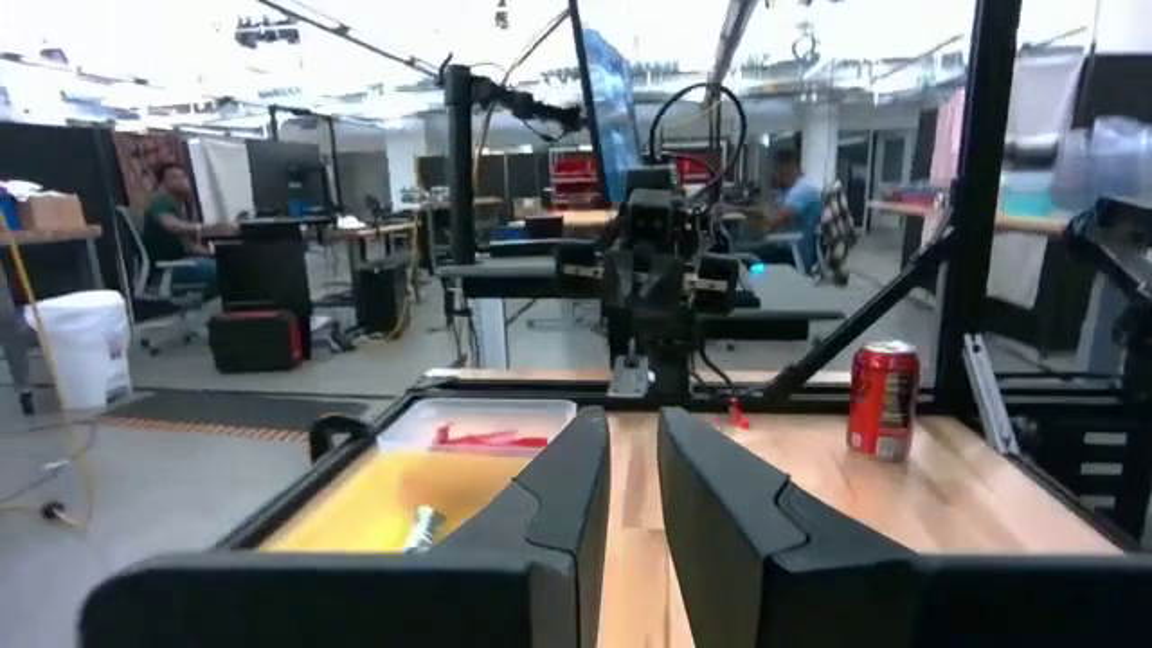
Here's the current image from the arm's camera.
- I'm curious how long the can at (886,362) is. (Unit: cm) Tell me briefly.
- 12.5 cm end to end.
- Depth reading at the can at (886,362)? (Unit: cm) Tell me briefly.
- Estimated at 60.0 cm.
